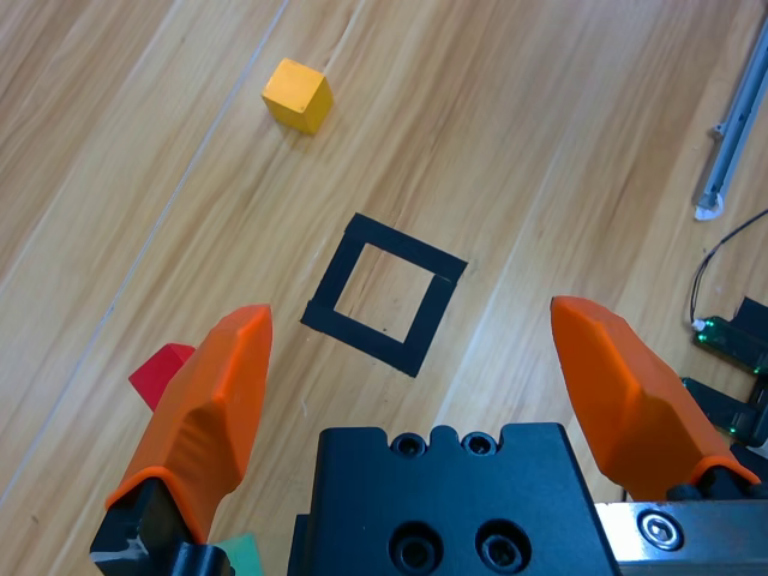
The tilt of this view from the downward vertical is 12°.
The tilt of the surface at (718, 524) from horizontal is 45°.
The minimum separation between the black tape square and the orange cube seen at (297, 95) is 8.0 cm.
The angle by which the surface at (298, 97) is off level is 3°.
